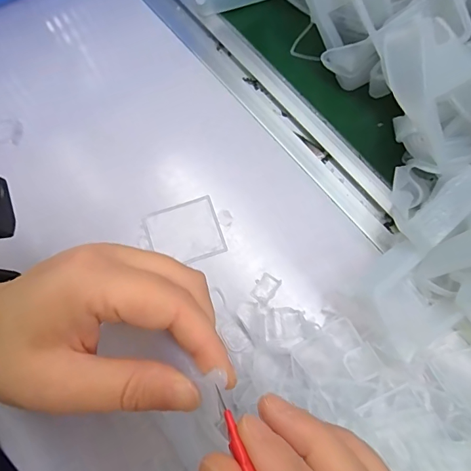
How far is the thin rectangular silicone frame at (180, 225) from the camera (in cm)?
27.7
